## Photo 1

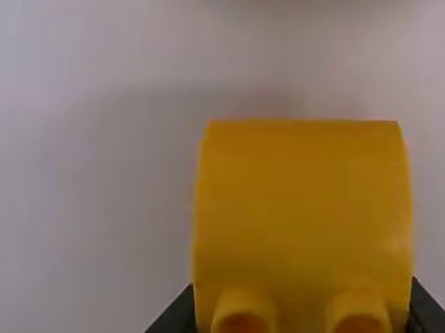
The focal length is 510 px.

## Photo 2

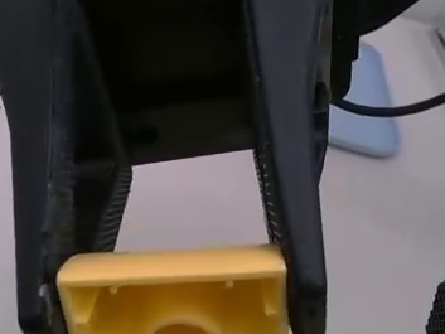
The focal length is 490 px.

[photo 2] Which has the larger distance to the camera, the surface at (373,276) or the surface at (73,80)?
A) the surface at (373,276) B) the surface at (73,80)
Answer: A
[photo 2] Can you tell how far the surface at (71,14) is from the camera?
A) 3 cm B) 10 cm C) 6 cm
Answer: B
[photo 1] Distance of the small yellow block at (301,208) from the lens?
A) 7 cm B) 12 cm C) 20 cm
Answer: A
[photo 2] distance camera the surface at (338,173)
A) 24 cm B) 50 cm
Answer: B
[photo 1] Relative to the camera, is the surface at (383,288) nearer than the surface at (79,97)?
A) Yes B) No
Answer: A
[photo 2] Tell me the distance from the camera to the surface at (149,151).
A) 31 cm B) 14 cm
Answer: B
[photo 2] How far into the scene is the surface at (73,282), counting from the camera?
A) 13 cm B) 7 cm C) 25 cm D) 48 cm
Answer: B
